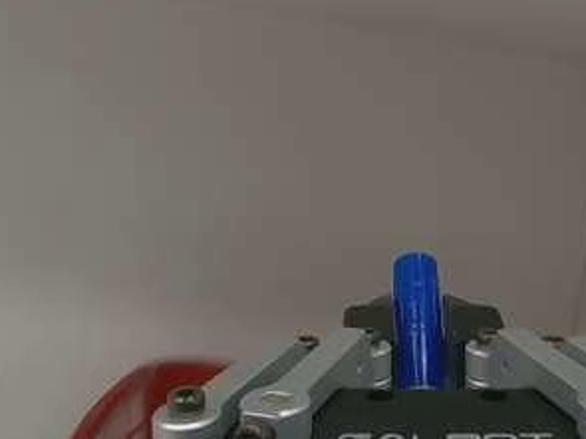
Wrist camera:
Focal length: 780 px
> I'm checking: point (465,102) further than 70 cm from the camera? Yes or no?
no
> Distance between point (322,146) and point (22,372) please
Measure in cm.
22.1
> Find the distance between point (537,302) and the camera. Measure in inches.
18.3
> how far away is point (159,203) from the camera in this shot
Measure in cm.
46.7
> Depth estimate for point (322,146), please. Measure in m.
0.457
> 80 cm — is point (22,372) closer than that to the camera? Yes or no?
yes
